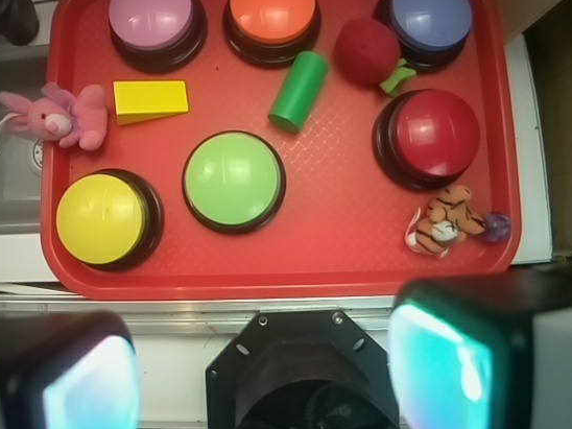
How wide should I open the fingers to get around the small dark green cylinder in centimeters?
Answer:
That'd be about 2.9 centimetres.
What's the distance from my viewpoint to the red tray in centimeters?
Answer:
I'd estimate 29.7 centimetres.
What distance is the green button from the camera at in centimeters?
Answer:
About 26.5 centimetres.
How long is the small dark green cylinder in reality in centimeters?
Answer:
Somewhere around 6.6 centimetres.
